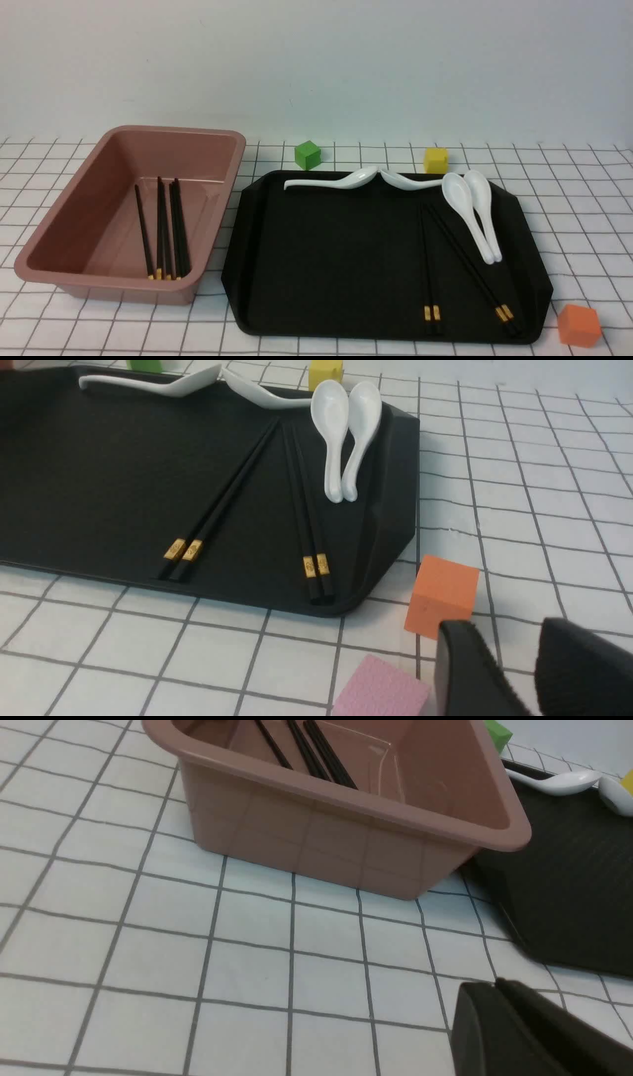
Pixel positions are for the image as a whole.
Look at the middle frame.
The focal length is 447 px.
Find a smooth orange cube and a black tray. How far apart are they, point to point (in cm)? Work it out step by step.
Smooth orange cube: pixel (441, 594), depth ≈ 26.4 cm
Black tray: pixel (99, 484), depth ≈ 37.2 cm
Gap in the image plane ≈ 26.5 cm
Depth gap = 37.2 − 26.4 = 10.8 cm
Total distance = √(gap in the image plane² + depth gap²) = √(26.5² + 10.8²) = 28.6 cm
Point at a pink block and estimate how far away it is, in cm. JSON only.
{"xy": [381, 689], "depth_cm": 22.2}
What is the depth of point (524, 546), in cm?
34.9
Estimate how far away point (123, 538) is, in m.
0.328
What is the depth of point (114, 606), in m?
0.290
